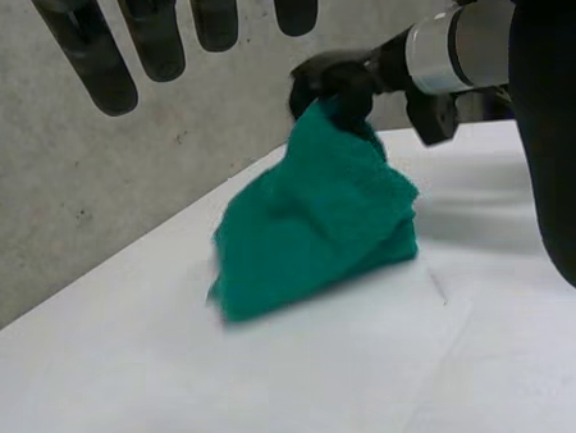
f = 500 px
Q: how far away is the towel at (316, 220) from the camera in this shot
(in cm)
A: Approx. 45.1 centimeters.
Q: Find out if the spot at (265, 341) is farther than 20 centimeters from the camera
Write 1 for yes and 0 for no.
A: 1
Q: Which is farther out, the spot at (320, 279) or the spot at (227, 87)?
A: The spot at (227, 87).
Q: is the spot at (27, 274) closer than 34 centimeters to the camera
Write 1 for yes and 0 for no.
A: 0
Q: How long would a straight line from the spot at (27, 274) to the towel at (316, 220) be, in cm?
A: Approx. 42.7 centimeters.
Q: Relative to the camera, is the spot at (488, 196) farther off than the spot at (64, 291)? Write 1 for yes and 0 for no.
A: 0
Q: Give me the range from the camera to the spot at (85, 204). (in cm)
A: Approx. 71.8 centimeters.
Q: Quick check: how far is the spot at (64, 291) from the spot at (227, 87), in cm?
A: Approx. 44.4 centimeters.
